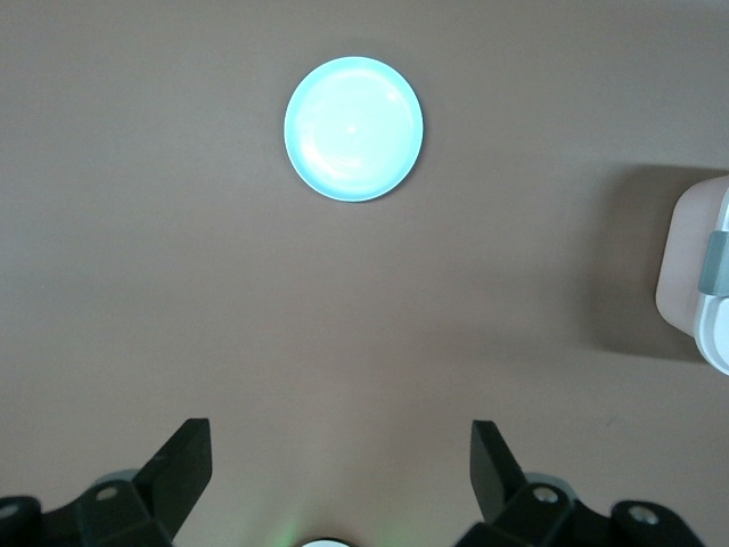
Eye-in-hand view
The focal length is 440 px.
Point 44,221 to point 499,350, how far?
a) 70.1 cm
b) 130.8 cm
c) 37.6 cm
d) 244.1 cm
a)
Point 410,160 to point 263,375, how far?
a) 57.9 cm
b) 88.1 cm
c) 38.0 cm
c)
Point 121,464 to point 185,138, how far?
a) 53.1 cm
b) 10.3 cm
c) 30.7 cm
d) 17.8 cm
a)
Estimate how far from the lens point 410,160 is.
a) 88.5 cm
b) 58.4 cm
b)
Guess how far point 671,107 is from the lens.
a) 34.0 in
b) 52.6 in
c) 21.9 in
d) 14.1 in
c)
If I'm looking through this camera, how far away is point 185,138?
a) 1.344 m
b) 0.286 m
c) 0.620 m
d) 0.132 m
c)
